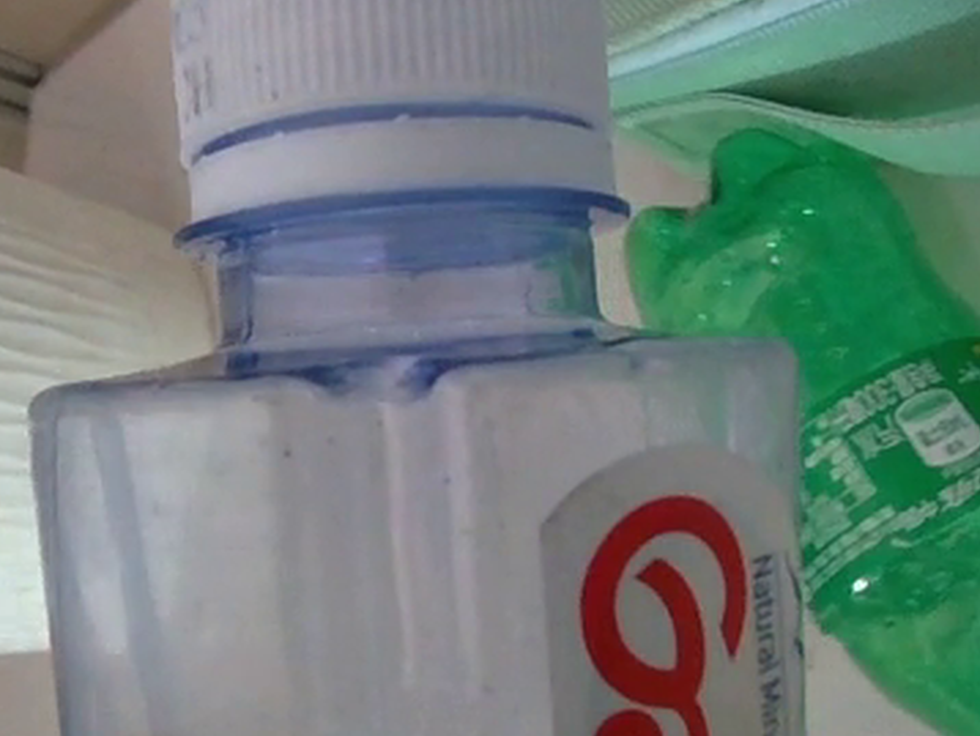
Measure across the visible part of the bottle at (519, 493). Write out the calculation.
Actual size ≈ 4.6 cm
Endpoints: (39, 506), (791, 487)
Apparent size = √((791 − 39)² + (506 − 487)²) = 752 px
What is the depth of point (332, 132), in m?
0.07
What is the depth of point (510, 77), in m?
0.07
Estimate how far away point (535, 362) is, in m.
0.06
